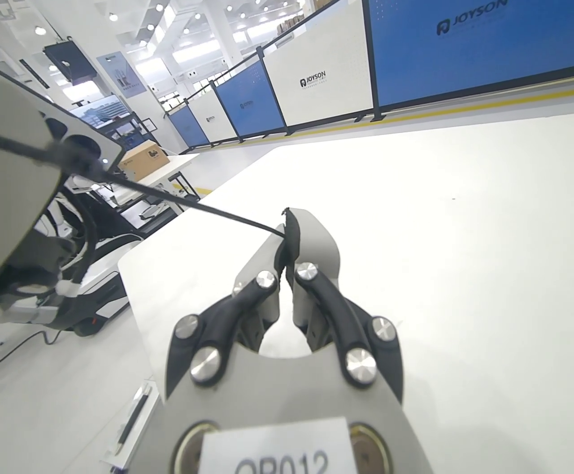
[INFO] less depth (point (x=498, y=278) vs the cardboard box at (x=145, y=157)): Point (x=498, y=278).
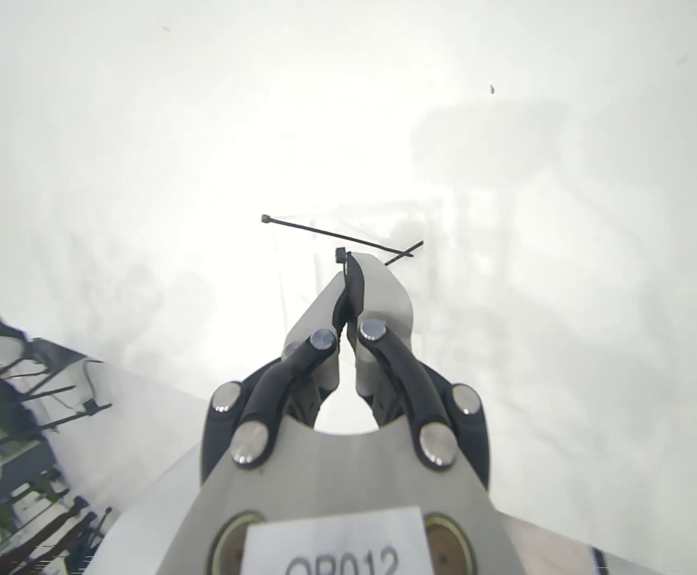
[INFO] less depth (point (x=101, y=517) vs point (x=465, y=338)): Point (x=465, y=338).
